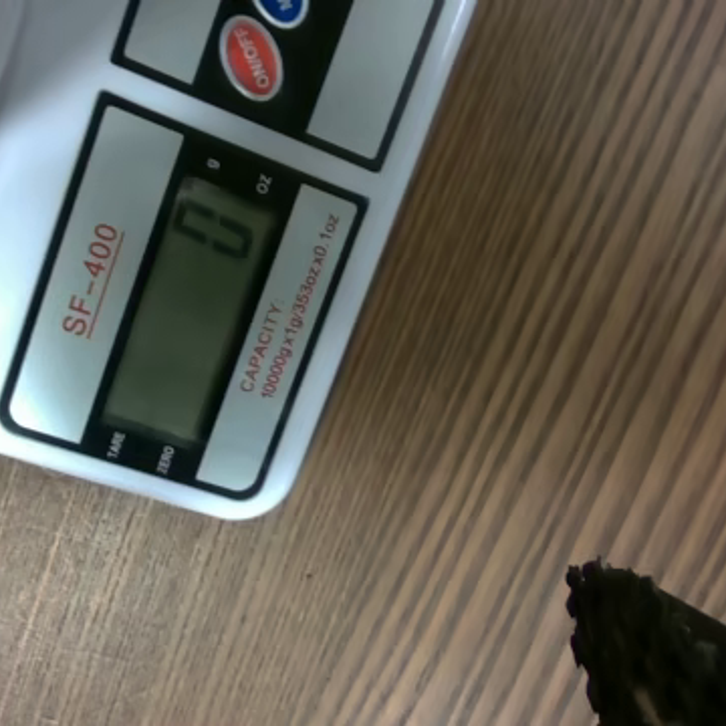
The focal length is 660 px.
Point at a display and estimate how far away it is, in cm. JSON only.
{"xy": [188, 335], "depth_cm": 13.2}
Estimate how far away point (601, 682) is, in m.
0.093
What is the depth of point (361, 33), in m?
0.126
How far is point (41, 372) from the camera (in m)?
0.128
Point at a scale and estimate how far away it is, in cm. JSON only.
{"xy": [93, 319], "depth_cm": 12.8}
